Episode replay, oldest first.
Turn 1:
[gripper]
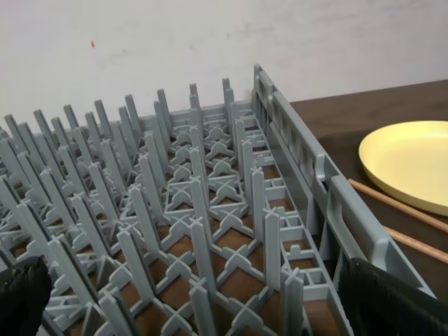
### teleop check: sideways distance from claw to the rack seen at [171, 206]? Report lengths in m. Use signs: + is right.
-0.024

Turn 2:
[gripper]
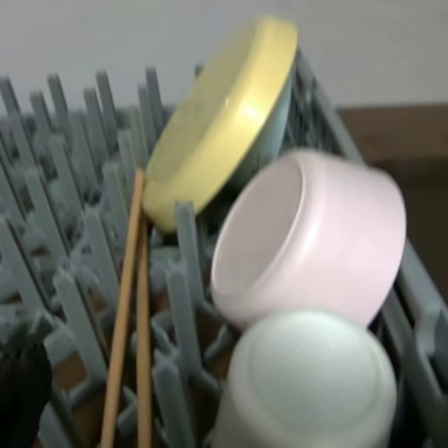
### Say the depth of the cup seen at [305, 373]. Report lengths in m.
0.148

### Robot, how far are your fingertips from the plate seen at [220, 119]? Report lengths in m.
0.186

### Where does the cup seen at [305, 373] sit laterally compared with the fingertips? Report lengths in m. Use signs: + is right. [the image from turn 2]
0.020

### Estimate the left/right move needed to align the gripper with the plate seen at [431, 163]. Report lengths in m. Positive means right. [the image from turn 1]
0.287

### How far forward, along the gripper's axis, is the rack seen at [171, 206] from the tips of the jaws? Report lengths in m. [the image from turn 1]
0.238

